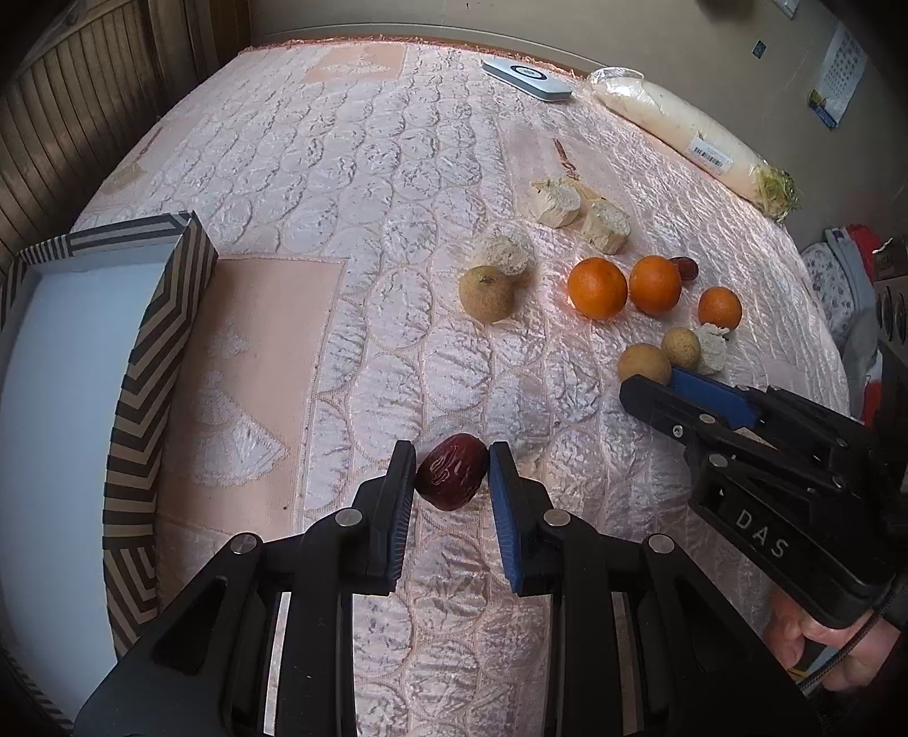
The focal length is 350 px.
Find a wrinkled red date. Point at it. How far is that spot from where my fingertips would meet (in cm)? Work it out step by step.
Where the fingertips would meet: pixel (448, 461), depth ~ 13.1 cm
Wrinkled red date: pixel (449, 477), depth ~ 11.2 cm
Forward = object depth - fingertip depth = 11.2 - 13.1 = -1.9 cm
Right of the fingertips ~ 0.0 cm
Down from the fingertips ~ 0.0 cm
Straight-line distance = sqrt(forward**2 + right**2 + down**2) = sqrt((-1.9)**2 + 0.0**2 + 0.0**2) = 1.9 cm
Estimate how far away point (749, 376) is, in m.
0.183
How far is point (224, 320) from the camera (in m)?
0.141
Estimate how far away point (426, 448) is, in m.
0.136
